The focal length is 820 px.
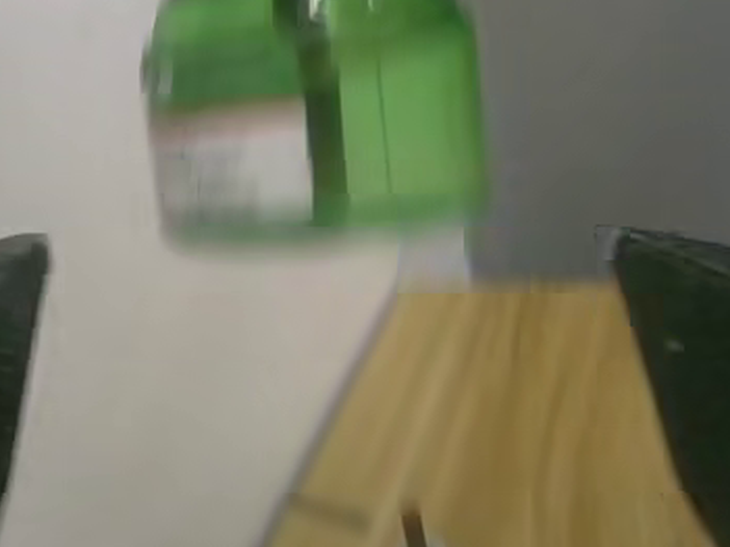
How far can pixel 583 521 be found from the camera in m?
0.392

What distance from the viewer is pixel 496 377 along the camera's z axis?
0.506 meters

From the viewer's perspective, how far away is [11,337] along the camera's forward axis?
8.2 centimetres

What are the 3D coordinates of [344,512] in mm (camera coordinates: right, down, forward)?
(-12, 119, 428)

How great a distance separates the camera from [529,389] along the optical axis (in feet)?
1.597

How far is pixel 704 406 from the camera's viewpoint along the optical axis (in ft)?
0.291

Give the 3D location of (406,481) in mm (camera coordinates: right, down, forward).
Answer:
(20, 106, 442)

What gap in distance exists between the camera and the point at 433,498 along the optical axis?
16.74 inches

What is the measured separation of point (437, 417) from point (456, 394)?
0.076ft

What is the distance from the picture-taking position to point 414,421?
0.485 metres

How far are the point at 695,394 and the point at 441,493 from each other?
350 mm

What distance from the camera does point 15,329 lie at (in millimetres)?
84

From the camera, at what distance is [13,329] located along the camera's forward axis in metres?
0.083

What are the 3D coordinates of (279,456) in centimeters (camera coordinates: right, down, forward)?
(-5.2, 10.9, 50.5)

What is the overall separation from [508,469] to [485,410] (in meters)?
0.050
